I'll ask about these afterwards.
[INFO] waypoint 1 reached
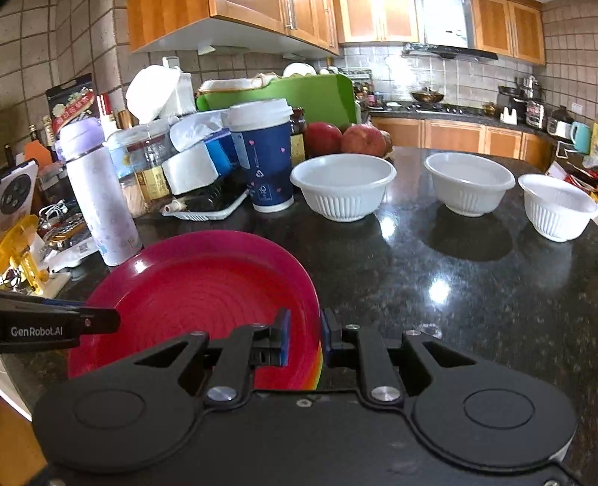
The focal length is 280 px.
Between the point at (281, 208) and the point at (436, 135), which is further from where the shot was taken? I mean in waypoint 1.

the point at (436, 135)

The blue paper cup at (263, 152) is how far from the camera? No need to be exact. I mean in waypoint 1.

about 13 inches

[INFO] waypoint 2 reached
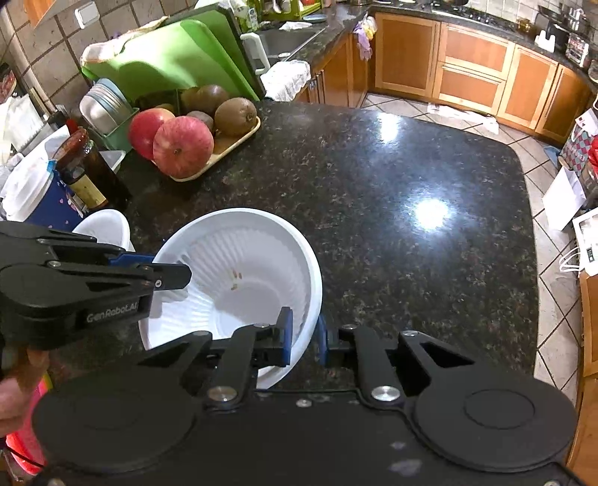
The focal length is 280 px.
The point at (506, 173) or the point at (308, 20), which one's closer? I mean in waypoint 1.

the point at (506, 173)

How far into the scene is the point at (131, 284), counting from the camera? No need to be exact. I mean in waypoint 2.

about 5 inches

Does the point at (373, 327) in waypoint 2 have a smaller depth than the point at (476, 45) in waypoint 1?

yes

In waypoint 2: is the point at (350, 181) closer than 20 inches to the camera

yes

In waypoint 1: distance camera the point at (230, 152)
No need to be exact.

about 15 inches

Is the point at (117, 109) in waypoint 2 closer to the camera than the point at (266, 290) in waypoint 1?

no

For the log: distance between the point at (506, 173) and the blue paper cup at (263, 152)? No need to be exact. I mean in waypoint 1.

about 13 inches

